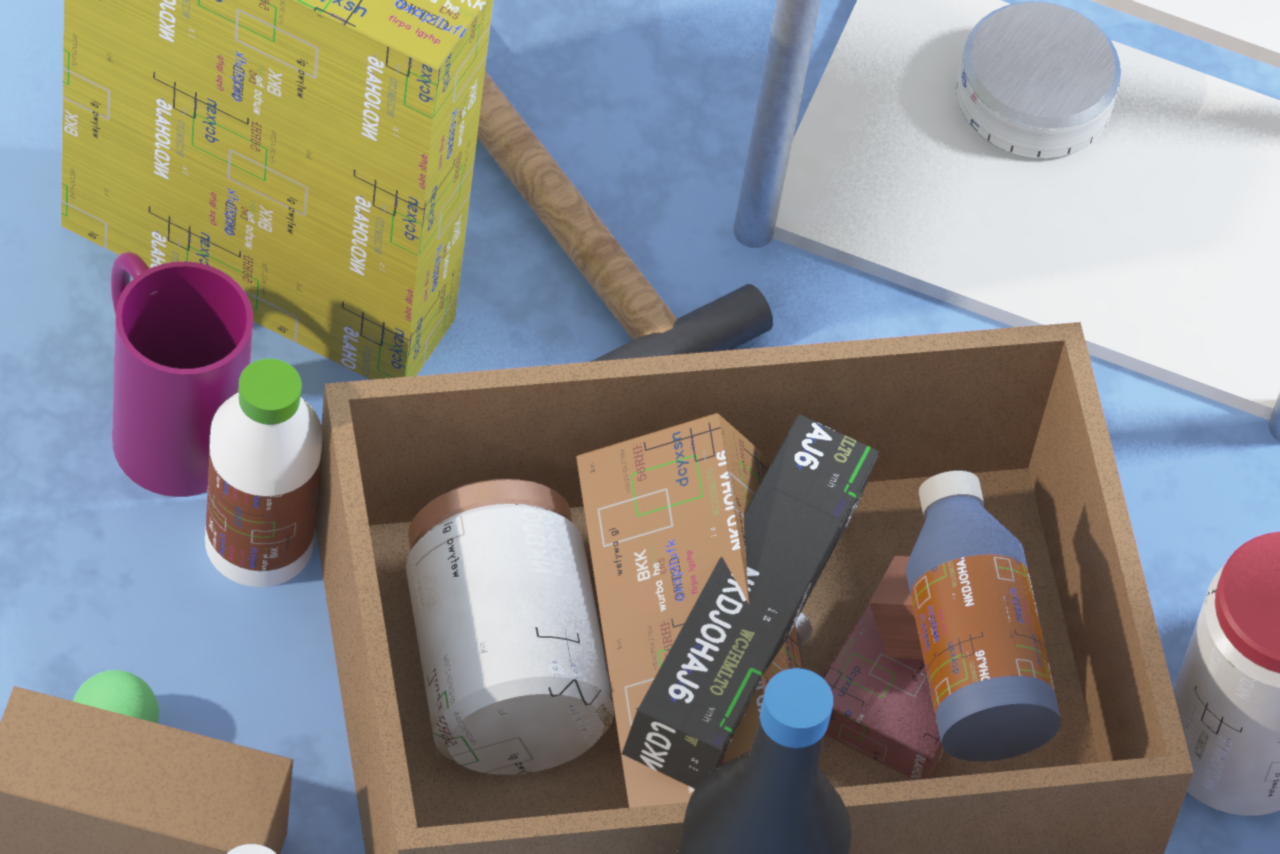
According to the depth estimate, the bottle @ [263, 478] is 261 cm from the camera.
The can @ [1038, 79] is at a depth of 286 cm.
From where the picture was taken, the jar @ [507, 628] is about 258 cm away.
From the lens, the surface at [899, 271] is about 282 cm away.
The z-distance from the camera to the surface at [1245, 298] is 283 cm.
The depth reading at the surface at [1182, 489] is 278 cm.
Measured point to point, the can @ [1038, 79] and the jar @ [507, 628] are 48 cm apart.
